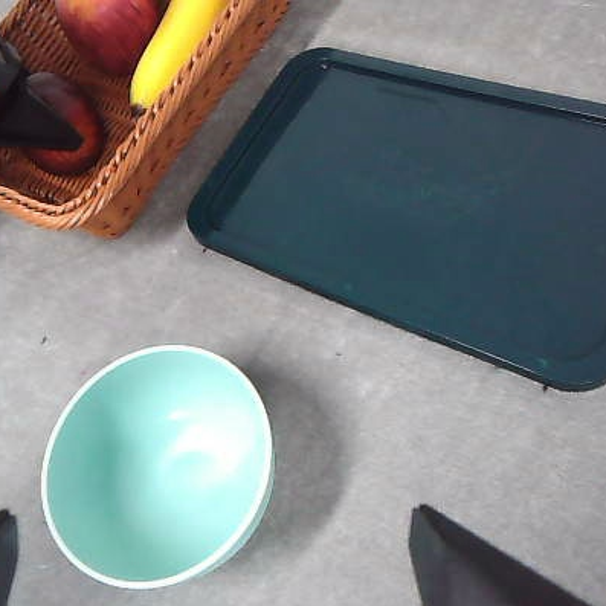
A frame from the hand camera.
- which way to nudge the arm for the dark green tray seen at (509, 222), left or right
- right
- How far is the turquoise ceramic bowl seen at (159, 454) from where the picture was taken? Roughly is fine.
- 39 cm
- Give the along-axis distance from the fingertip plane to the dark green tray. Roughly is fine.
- 27 cm
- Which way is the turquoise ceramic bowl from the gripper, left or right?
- left
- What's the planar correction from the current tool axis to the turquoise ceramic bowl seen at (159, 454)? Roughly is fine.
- 3 cm left / 12 cm down
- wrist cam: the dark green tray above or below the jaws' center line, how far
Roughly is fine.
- 1 cm up
